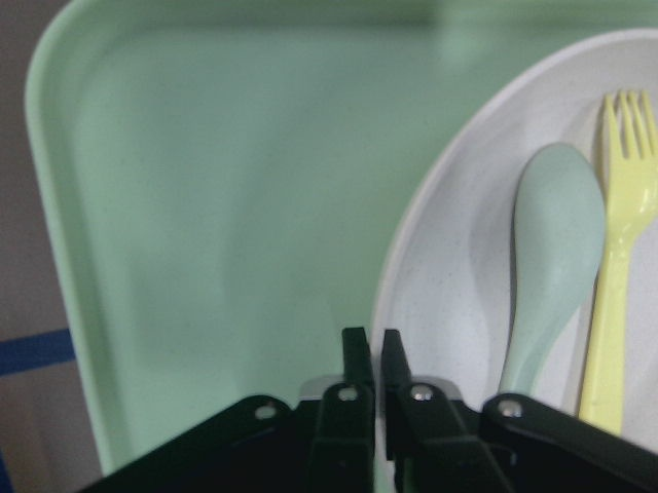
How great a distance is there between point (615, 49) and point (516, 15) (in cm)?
3.5

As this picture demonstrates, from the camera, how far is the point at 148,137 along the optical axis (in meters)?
0.131

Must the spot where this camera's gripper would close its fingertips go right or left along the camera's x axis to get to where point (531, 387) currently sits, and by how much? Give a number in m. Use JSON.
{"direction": "right", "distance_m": 0.036}

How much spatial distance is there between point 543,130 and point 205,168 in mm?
111

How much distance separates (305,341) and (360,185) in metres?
0.054

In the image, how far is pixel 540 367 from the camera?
0.580 ft

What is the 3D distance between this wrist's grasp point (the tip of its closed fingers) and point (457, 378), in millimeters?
36

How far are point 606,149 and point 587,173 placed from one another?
0.038 ft

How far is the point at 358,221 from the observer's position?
157 mm

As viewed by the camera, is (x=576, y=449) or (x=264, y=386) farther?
(x=264, y=386)

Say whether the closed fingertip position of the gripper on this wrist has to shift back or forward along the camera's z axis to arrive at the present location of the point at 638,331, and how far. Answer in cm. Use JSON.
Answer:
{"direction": "forward", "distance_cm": 4.9}

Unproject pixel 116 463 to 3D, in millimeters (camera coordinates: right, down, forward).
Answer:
(-44, 44, 96)

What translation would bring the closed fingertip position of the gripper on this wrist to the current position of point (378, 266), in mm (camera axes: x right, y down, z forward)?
(3, -31, 4)

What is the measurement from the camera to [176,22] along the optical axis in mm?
128

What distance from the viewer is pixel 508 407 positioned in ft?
0.389

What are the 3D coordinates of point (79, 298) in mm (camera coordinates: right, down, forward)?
(-70, 15, 131)

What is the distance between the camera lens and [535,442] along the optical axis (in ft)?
0.343

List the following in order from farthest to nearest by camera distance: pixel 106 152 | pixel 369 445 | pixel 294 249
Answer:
pixel 294 249 > pixel 106 152 > pixel 369 445

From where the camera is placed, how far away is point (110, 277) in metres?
0.134

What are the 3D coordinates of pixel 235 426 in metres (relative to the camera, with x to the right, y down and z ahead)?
(-0.022, 0.039, 0.103)

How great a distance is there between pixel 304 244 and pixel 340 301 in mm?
23

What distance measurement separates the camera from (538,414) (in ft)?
0.365

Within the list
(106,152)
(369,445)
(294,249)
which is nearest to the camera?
(369,445)

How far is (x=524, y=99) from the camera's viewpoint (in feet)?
0.489

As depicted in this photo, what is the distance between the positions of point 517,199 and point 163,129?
11.4 cm

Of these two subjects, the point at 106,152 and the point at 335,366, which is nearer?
the point at 106,152

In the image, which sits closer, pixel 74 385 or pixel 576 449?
pixel 576 449
